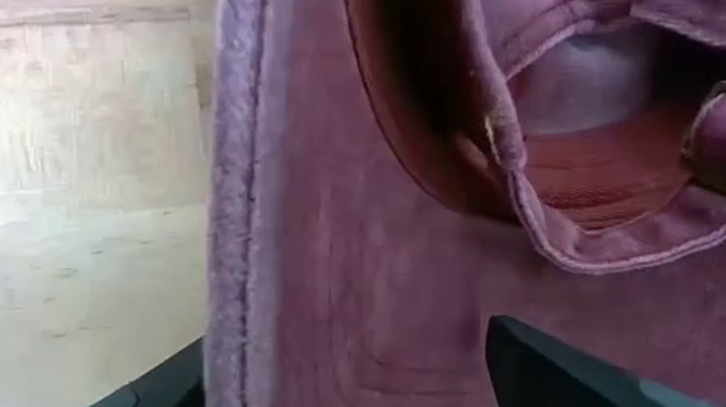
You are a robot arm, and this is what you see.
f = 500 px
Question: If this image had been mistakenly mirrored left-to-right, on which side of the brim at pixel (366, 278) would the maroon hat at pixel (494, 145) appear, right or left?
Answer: left

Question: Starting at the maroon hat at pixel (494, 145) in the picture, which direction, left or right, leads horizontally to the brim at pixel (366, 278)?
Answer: left

